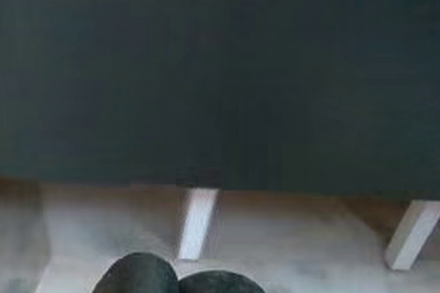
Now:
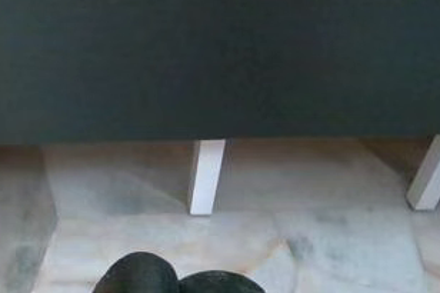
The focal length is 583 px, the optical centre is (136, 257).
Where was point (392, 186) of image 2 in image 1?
[370, 246]
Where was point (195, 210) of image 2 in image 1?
[182, 255]
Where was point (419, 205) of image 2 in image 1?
[395, 265]
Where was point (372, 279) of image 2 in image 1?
out of view
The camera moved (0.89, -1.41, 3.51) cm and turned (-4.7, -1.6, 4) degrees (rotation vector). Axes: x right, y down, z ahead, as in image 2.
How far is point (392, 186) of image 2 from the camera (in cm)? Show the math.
Match in image 1: (370, 246)
Lens distortion: small
Without the rotation = (370, 246) rotated by (4.7, 1.6, -4) degrees = (388, 180)
Disparity in y = 180 - 186 = -6 px, too small to triangulate
Depth by eye ≈ 102.9 cm
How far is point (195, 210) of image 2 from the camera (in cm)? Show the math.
Match in image 1: (182, 255)
Lens distortion: small
Without the rotation = (182, 255) rotated by (4.7, 1.6, -4) degrees = (197, 203)
Disparity in y = 203 - 210 = -7 px, too small to triangulate
Depth by eye ≈ 94.6 cm
